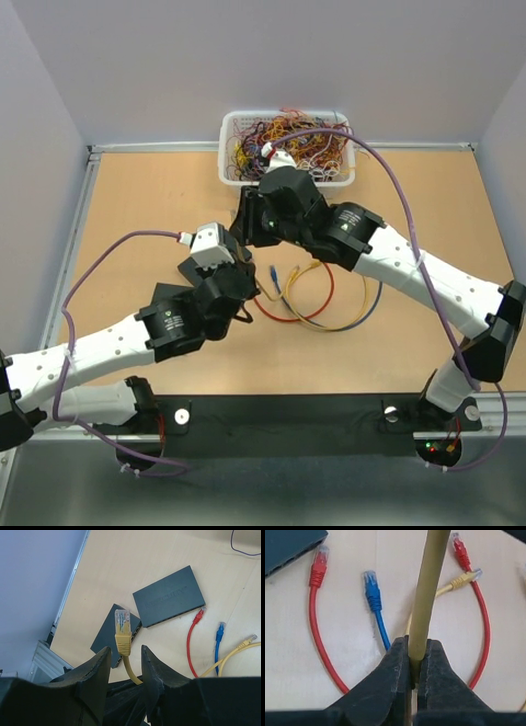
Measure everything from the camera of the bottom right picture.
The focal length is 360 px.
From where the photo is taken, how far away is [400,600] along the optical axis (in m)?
0.384

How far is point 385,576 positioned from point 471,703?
12.33 inches

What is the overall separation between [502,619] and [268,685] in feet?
0.904

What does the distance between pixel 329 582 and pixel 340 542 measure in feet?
0.154

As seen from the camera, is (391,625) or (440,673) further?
(391,625)

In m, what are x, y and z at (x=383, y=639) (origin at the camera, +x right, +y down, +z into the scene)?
(-0.011, 0.011, 0.358)

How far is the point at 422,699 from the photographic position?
0.283 feet

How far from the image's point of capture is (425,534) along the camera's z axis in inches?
16.32

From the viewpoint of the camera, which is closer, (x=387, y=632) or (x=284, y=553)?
(x=284, y=553)

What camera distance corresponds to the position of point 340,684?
13.32 inches

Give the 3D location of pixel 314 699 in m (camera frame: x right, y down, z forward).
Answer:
(-0.072, 0.063, 0.331)

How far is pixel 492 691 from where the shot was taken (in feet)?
1.339

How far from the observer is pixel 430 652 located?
4.84 inches

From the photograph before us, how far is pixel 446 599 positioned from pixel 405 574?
0.057 m

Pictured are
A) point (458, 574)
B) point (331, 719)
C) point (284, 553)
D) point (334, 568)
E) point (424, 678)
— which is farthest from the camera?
point (458, 574)

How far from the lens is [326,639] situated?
34.6cm

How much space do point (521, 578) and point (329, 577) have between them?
10.09 inches

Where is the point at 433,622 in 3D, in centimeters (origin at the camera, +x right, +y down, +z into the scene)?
(4.4, -0.7, 39.6)

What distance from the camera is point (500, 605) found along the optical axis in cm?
43.8

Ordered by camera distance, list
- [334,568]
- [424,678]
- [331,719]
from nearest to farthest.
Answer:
[331,719], [424,678], [334,568]

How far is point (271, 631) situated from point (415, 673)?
246 mm

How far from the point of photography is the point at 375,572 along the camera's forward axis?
1.233 feet

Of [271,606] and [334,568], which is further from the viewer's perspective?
[334,568]
